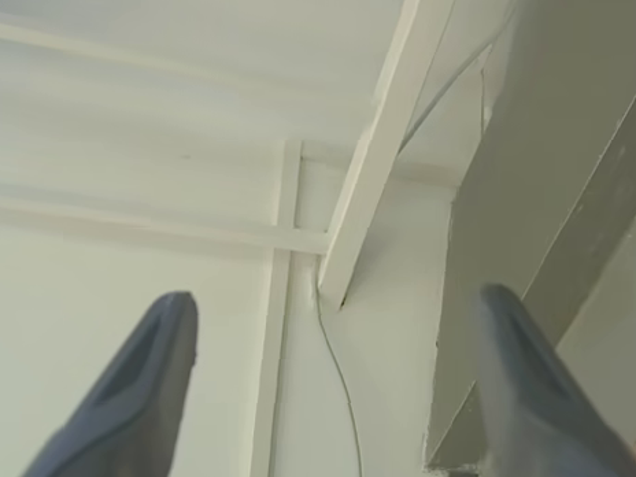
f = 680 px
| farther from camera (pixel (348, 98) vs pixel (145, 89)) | pixel (145, 89) |
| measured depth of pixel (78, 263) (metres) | 0.878 |
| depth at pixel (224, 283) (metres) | 0.928 |
